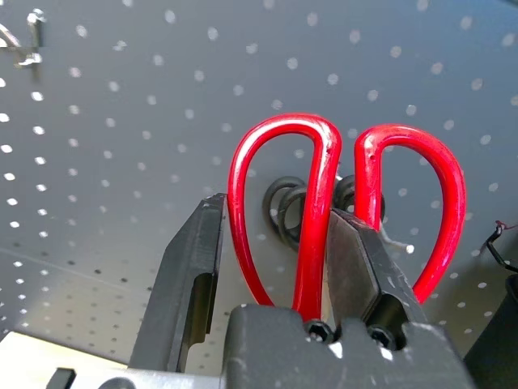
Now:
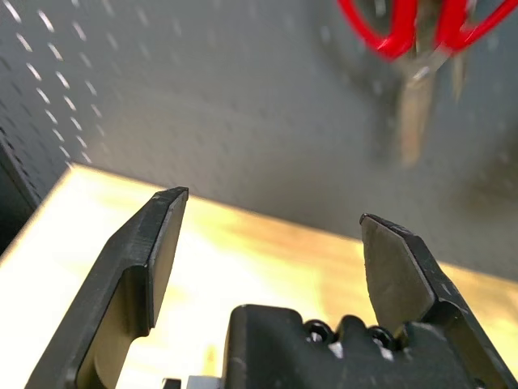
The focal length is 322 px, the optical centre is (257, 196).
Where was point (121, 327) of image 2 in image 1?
on the gripper
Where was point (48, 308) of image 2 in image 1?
out of view
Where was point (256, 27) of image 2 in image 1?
[233, 258]
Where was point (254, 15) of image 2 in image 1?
[232, 251]
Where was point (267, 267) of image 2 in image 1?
out of view
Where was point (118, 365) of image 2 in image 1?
on the gripper
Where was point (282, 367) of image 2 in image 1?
on the gripper
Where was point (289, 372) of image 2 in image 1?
on the gripper
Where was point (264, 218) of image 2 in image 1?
out of view
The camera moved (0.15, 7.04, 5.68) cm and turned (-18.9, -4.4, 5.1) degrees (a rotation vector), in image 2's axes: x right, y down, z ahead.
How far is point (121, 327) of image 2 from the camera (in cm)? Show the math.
Match in image 1: it moves with the camera, so can't triangulate
Estimated depth ≈ 7.7 cm
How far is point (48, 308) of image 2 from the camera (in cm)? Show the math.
Match in image 1: out of view, so can't triangulate
Estimated depth ≈ 27.3 cm
